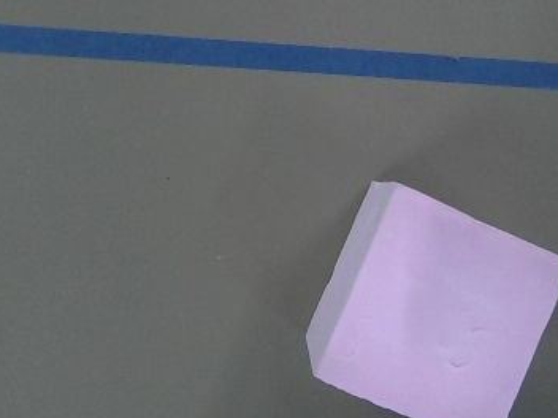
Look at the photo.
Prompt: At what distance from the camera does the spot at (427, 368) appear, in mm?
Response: Somewhere near 218 mm.

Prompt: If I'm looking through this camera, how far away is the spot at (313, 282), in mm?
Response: Around 276 mm.

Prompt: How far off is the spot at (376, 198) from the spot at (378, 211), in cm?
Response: ~1.2 cm

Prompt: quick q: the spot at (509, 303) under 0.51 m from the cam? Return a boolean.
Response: True

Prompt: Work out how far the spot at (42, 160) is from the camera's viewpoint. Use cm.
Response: 27.3 cm.

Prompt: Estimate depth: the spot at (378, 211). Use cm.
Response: Maybe 23.1 cm.

